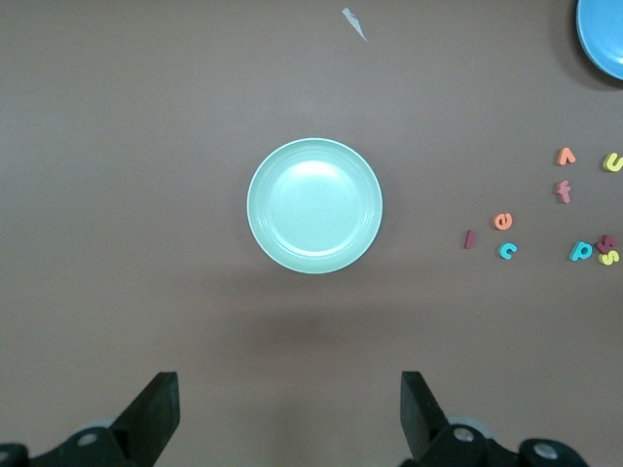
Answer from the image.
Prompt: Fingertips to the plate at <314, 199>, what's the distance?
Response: About 41.7cm

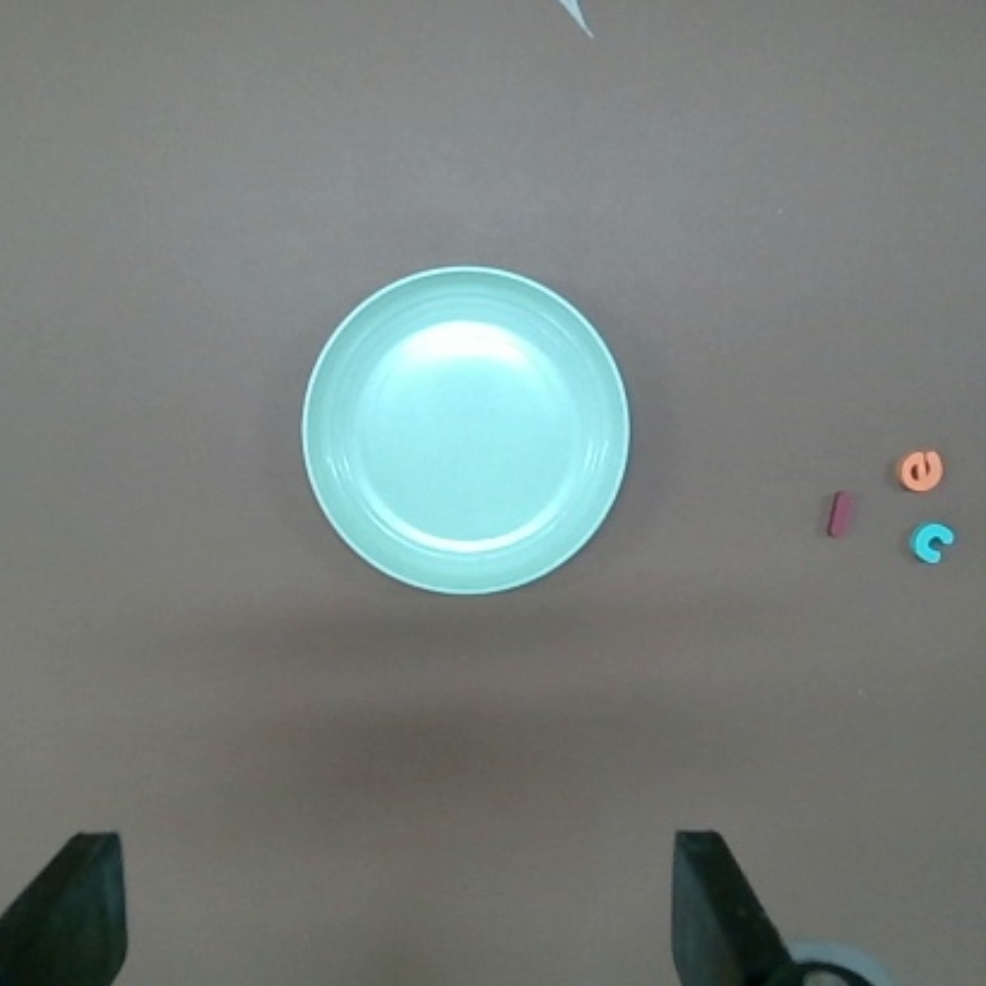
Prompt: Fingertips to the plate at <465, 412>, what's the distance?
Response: About 43.0cm

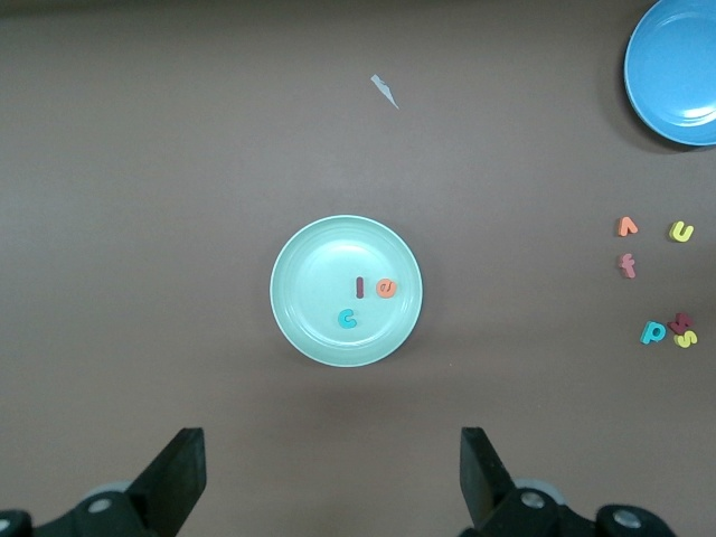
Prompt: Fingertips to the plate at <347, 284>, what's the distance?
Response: About 41.6cm

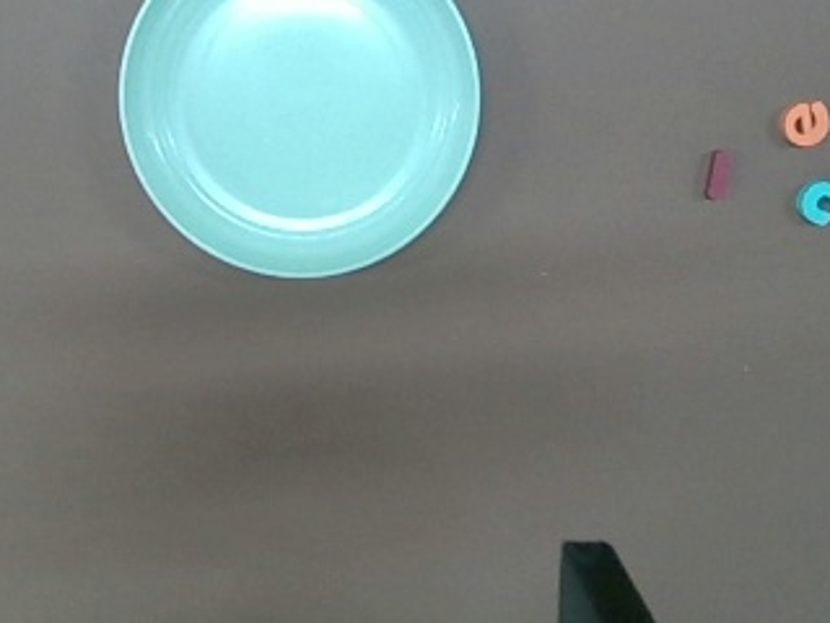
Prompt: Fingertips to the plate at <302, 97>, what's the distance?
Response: About 41.6cm

